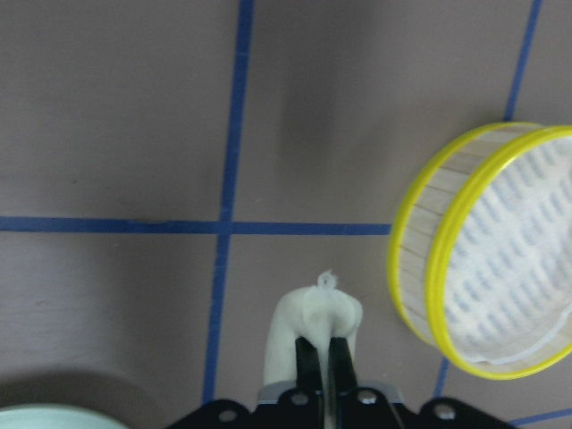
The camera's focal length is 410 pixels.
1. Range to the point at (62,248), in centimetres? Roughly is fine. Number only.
28
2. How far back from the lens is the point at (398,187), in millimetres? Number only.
337
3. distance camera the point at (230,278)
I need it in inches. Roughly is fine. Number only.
13
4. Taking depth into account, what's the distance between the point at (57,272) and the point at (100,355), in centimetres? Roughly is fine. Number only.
7
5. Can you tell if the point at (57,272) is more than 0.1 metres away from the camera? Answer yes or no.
Yes
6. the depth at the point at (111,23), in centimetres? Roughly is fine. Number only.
25
